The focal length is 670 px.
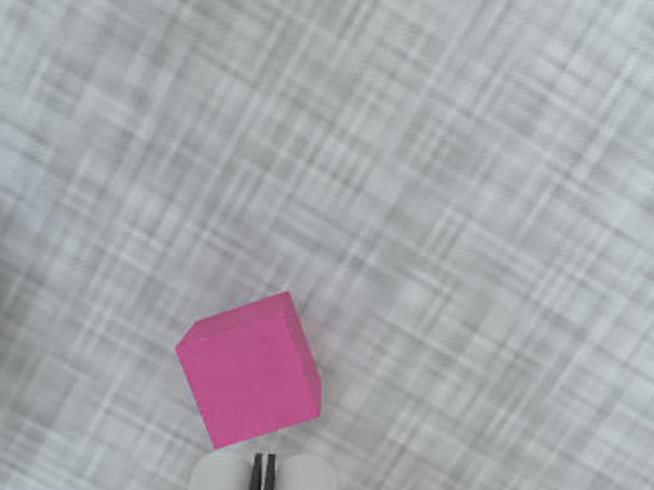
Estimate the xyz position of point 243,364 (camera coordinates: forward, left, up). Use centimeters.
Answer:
(16.5, 2.1, -3.0)

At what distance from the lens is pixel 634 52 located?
185 millimetres

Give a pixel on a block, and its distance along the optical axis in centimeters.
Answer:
(251, 371), 16.5 centimeters

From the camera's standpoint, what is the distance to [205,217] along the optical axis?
18.9 cm

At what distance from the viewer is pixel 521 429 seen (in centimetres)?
19.8

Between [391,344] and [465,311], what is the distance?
2.3 cm

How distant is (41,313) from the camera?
0.19m

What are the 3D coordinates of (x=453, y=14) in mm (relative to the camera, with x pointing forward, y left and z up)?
(183, -34, 61)

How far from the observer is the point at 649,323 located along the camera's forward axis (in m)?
0.19

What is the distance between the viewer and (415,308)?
0.19 meters

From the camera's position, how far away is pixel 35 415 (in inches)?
7.73

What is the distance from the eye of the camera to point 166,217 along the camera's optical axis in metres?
0.19
